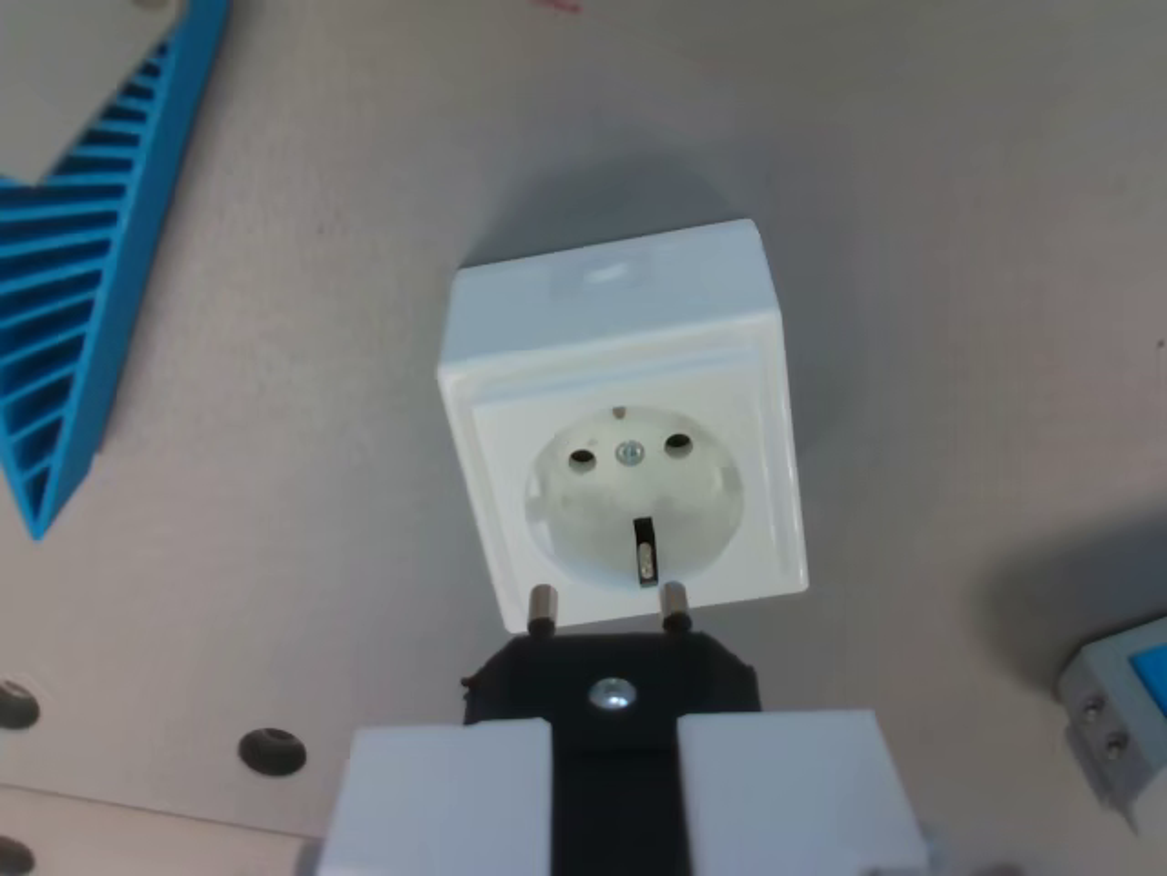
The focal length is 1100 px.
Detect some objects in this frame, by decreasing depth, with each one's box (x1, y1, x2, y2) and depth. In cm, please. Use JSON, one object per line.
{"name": "blue plastic basket", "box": [0, 0, 228, 538], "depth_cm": 20.2}
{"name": "white power socket", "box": [439, 221, 808, 631], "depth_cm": 19.8}

